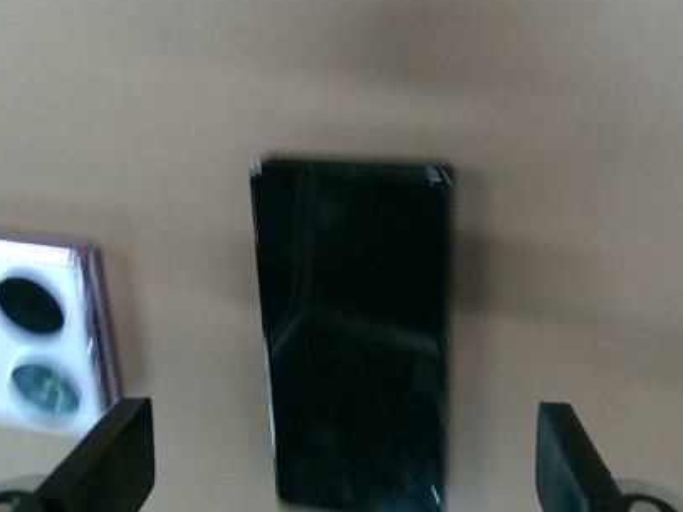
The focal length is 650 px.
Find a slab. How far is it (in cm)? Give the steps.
Pixel: (353, 339)
Edge pixels: (263, 343), (448, 347)
Span in pixels = √((448 - 263)² + (347 - 343)²) = 185 px
Real span ≈ 6.7 cm
Distance = focal length · real span / span in pixels = 650 · 6.7 / 185 = 23.5 cm
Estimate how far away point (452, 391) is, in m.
0.24
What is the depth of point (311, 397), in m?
0.24
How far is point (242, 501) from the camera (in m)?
0.28
